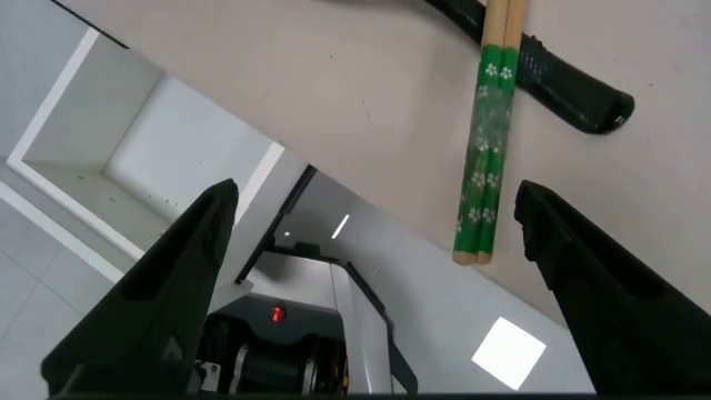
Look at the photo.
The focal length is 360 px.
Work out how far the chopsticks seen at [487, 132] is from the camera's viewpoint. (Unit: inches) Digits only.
5.0
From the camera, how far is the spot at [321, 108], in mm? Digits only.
166
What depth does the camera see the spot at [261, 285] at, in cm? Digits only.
71.4
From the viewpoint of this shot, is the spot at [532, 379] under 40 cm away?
No
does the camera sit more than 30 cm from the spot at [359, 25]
No
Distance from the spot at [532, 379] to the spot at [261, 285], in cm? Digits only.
71.6
